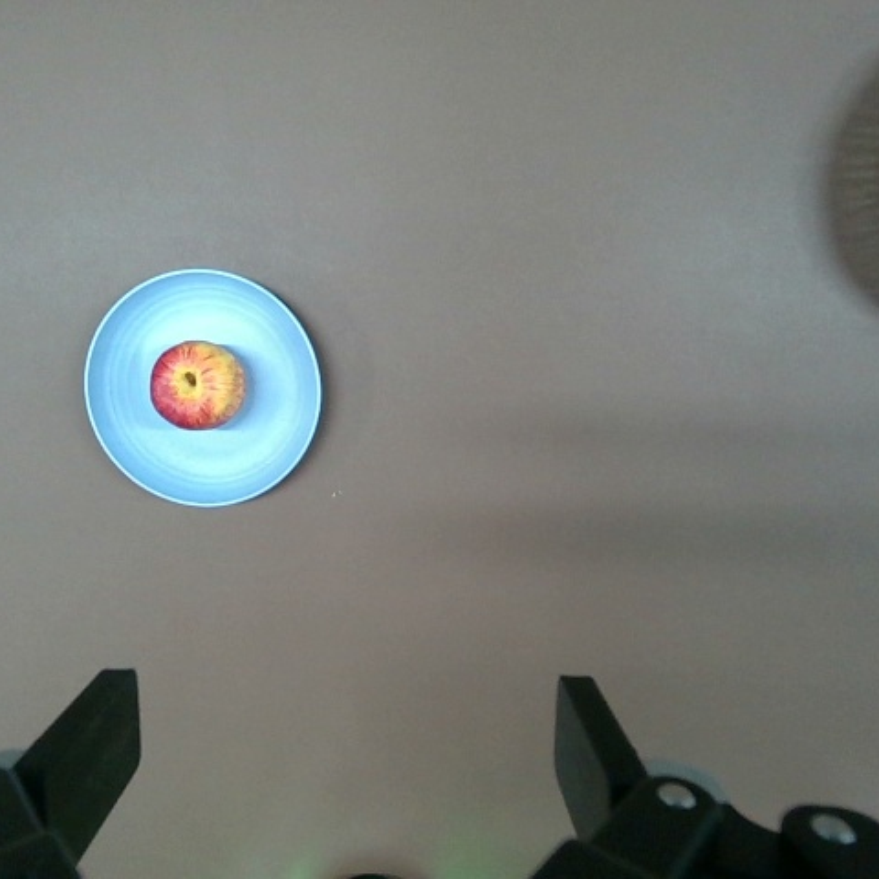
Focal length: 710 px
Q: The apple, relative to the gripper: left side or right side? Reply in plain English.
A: Left, judging by the image.
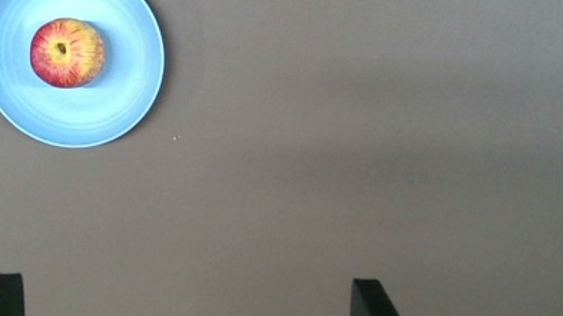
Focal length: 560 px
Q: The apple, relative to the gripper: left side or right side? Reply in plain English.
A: Left, judging by the image.
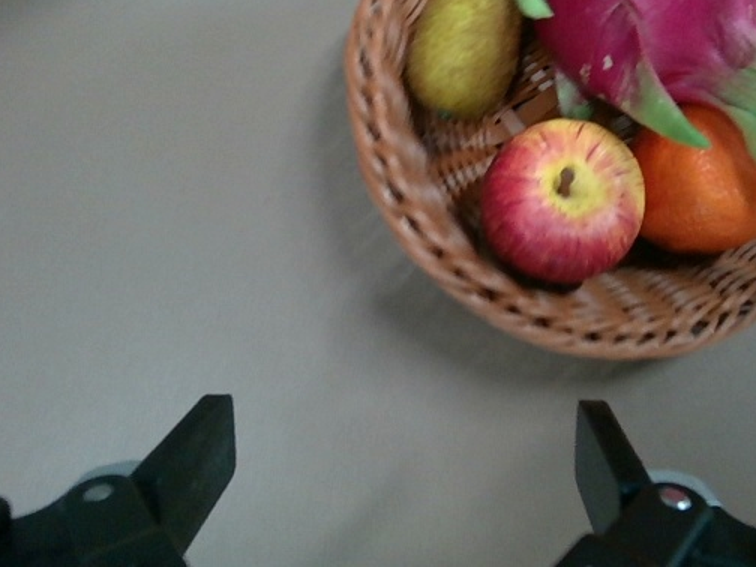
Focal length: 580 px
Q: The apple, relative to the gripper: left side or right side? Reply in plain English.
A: Right, judging by the image.
